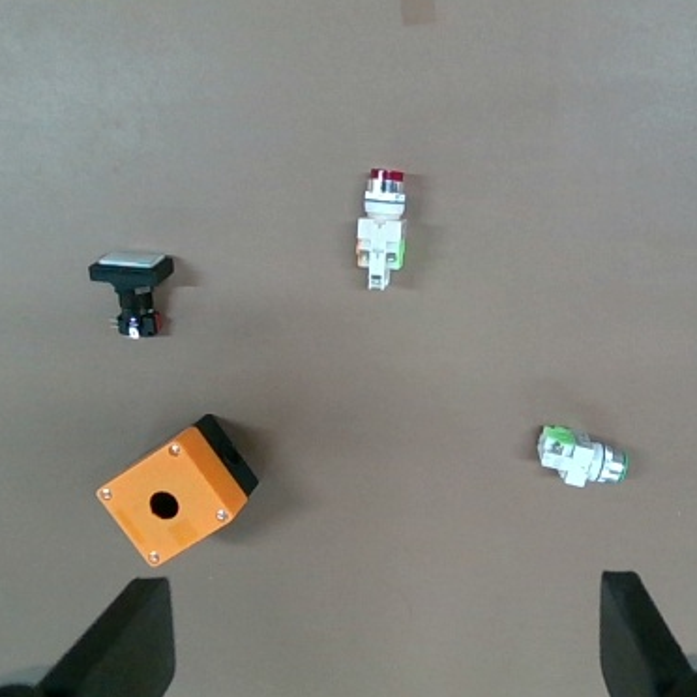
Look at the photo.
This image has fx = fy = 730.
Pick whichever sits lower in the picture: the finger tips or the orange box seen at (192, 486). the finger tips
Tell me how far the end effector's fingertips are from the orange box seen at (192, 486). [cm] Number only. 39.3
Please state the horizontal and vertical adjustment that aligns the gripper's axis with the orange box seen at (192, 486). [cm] left 16.5, down 8.9
